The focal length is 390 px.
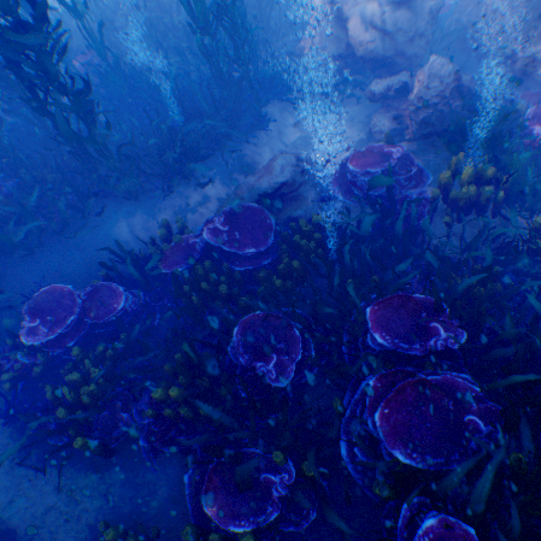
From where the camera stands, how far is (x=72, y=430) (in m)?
5.23

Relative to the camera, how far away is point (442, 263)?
18.4 feet

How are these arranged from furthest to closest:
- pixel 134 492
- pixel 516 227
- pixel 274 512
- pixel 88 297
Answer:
pixel 88 297
pixel 516 227
pixel 134 492
pixel 274 512

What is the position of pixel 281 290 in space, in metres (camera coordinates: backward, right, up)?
(-6.16, 0.20, -0.34)

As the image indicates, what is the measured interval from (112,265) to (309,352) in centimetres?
400

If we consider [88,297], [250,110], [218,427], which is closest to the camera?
[218,427]

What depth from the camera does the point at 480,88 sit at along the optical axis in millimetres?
8941

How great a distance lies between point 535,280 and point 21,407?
24.8 ft

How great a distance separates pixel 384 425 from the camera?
11.2 feet

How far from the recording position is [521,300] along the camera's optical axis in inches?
183

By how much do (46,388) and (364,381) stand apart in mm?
4595

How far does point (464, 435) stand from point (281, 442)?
1.93 m

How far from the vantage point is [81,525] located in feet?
16.0

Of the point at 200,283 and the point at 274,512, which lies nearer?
the point at 274,512

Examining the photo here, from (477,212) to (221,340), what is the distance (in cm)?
477

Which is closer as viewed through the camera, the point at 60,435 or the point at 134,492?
the point at 134,492

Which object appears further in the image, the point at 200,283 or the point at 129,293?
the point at 129,293

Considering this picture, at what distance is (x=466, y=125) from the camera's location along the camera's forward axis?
7.18 m

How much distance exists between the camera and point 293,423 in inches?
195

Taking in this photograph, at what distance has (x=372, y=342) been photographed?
4555 mm

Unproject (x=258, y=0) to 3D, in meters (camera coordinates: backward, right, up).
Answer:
(-10.74, -0.27, 7.20)

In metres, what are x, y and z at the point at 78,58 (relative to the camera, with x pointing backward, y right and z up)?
(-11.55, -5.27, 5.87)

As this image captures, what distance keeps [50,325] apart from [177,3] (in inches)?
376
